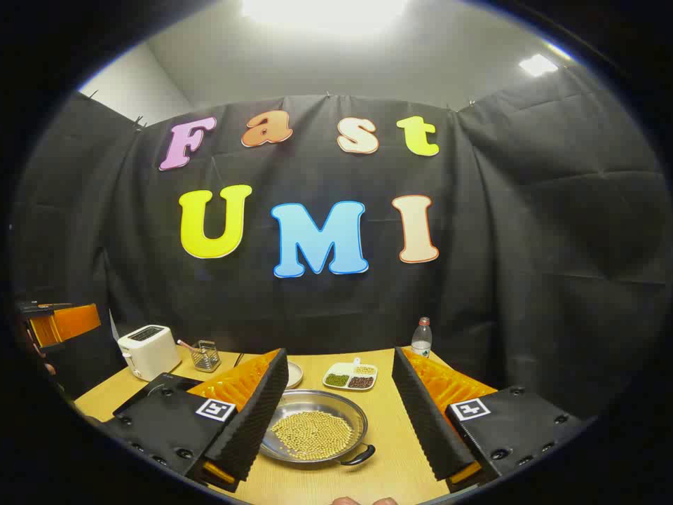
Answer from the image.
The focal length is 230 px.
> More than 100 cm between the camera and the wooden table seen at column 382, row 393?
no
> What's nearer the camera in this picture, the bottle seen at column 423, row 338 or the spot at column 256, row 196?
It looks like the bottle seen at column 423, row 338 is nearer.
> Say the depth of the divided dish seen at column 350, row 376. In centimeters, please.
Estimated at 60.0 cm.
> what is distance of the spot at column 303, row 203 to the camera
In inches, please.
Roughly 32.7 in from the viewpoint.
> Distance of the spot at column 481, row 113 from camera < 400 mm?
no
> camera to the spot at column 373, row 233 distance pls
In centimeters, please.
The spot at column 373, row 233 sits about 85.3 cm away.
